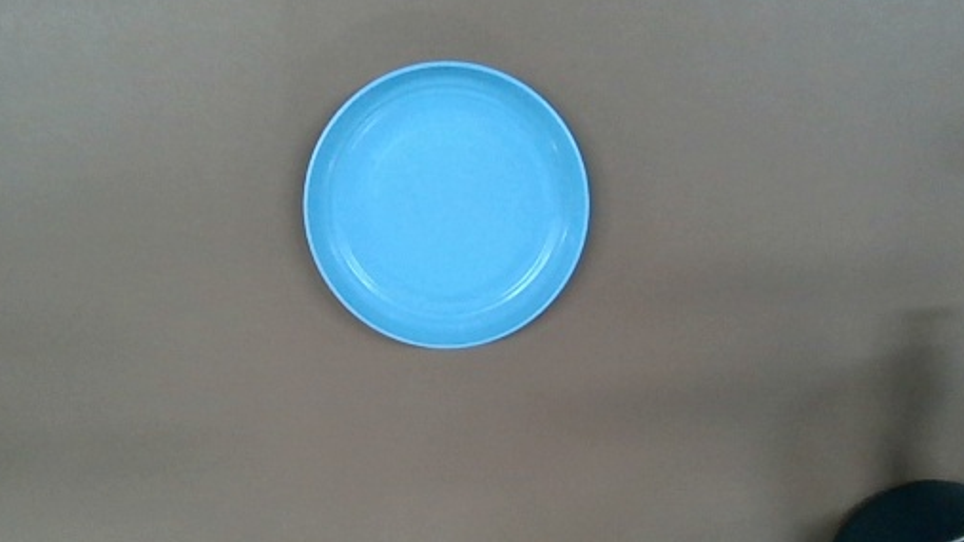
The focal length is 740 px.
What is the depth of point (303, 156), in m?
0.52
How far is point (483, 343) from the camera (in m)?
0.56
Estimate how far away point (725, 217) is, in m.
0.54
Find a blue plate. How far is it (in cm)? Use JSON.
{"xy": [445, 191], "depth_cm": 52.5}
